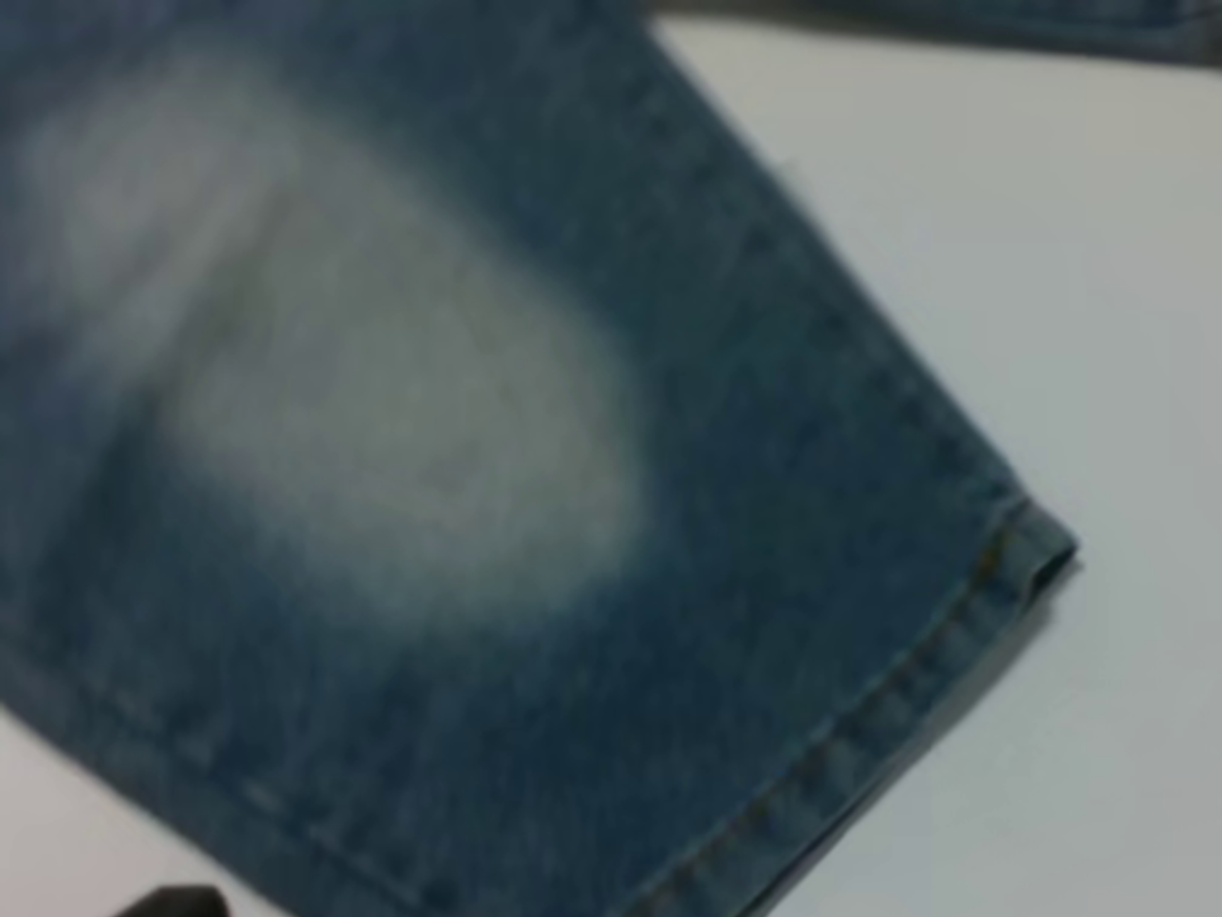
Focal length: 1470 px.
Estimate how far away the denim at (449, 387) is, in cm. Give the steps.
Physical size ≈ 22.8 cm
Edges: (92, 770), (707, 111)
Size in pixels = √((707 - 92)² + (770 - 111)²) = 901 px
Depth = focal length · physical size / size in pixels = 1470 · 22.8 / 901 = 37.2 cm
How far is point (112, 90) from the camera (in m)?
0.375
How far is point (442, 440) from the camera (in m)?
0.360
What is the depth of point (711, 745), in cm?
34.6
